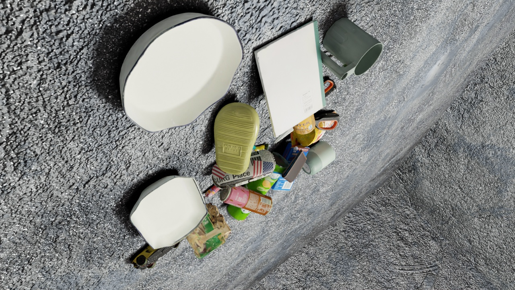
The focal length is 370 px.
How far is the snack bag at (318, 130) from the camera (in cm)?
111.4
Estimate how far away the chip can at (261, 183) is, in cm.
110.8
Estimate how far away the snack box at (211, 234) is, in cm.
102.3
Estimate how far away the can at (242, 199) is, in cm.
103.6
